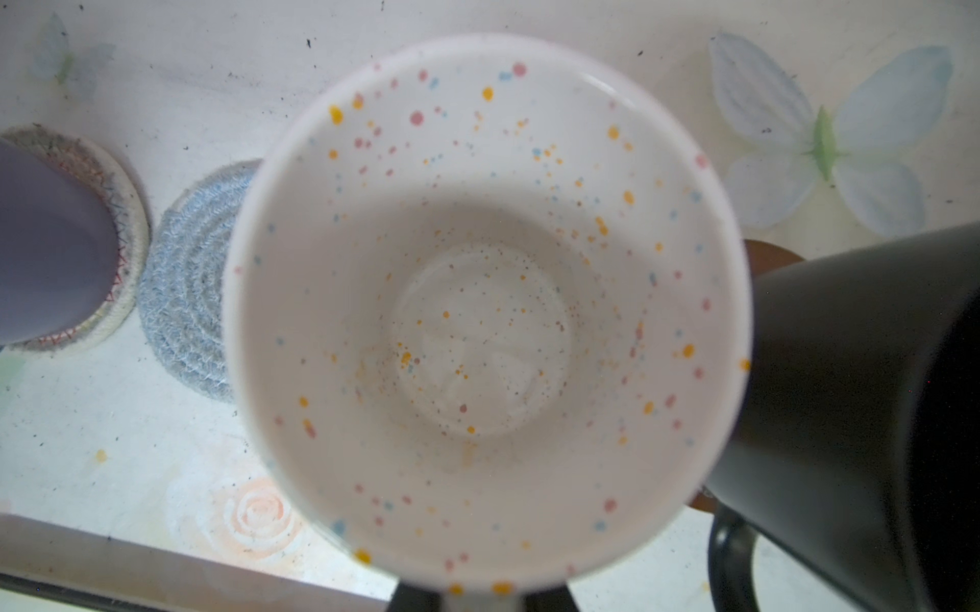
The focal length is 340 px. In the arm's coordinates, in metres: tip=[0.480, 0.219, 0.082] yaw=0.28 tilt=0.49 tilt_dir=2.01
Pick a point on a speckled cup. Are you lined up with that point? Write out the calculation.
Speckled cup: pixel (488, 307)
Going straight down, the gripper lands at: (489, 439)
Gap right in the image ≈ 0.001 m
Gap up in the image ≈ 0.057 m
Image right, in the arm's axes = (cos(yaw), sin(yaw)) = (cos(0.28), sin(0.28)) = (0.961, 0.276)
Image up, in the arm's axes = (-sin(yaw), cos(yaw)) = (-0.276, 0.961)
Move = gap right × image right + gap up × image up = 0.001 × (0.961, 0.276) + 0.057 × (-0.276, 0.961) = (-0.015, 0.055) m
Goal = tip + move = (0.480, 0.219) + (-0.015, 0.055) = (0.465, 0.274) m
Length of the move = √((-0.015)² + 0.055²) = 0.057 m
Lined up (within 0.02 m)? 0.057 ≥ 0.02, so no
